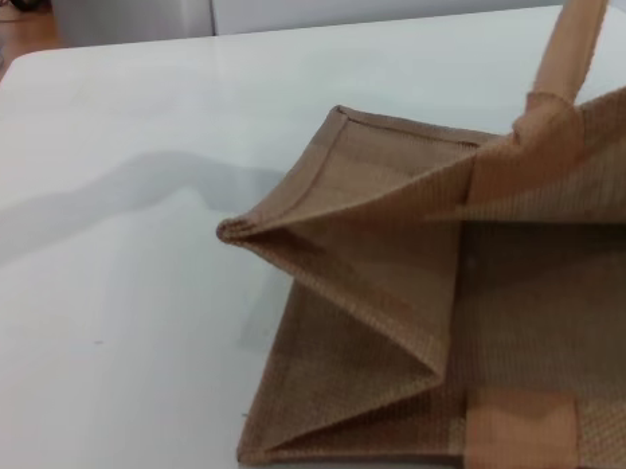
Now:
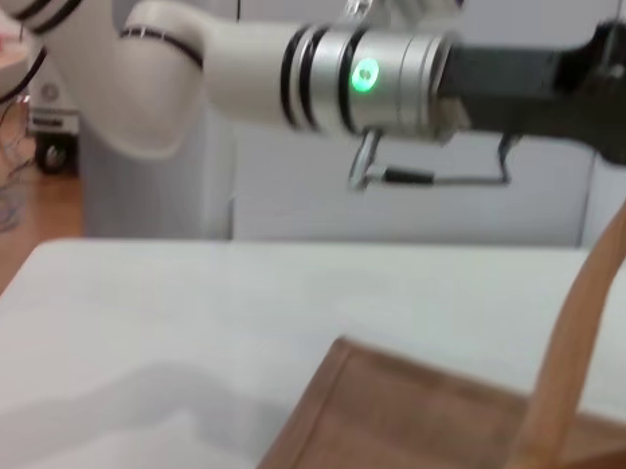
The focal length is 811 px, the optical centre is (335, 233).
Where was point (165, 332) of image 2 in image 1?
[157, 122]
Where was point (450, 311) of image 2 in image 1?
[446, 74]
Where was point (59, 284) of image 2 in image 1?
[42, 88]
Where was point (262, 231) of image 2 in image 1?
[245, 20]
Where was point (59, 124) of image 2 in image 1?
out of view
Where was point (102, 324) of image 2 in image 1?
[92, 121]
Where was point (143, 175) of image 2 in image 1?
out of view
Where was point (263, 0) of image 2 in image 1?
out of view
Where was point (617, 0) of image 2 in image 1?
out of view
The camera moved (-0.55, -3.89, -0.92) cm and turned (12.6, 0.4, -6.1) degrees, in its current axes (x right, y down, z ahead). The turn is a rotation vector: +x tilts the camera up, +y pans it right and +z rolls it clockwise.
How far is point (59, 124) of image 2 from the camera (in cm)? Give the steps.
Match in image 1: out of view, so can't triangulate
Depth ≈ 421.7 cm
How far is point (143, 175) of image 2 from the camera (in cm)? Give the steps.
Match in image 1: out of view, so can't triangulate
Depth ≈ 101.3 cm
